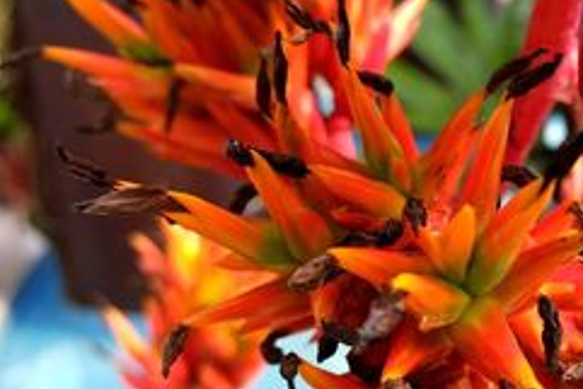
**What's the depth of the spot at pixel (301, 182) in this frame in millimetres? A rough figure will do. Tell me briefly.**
Around 425 millimeters.

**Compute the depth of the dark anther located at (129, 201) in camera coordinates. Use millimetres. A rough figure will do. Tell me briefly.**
It's about 422 millimeters away.

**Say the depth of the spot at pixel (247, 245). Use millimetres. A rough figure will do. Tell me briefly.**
That's 425 millimeters.

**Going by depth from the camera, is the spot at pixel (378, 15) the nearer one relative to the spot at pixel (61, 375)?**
yes

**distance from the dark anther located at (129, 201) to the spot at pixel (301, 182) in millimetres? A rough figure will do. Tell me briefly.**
It's about 36 millimeters.

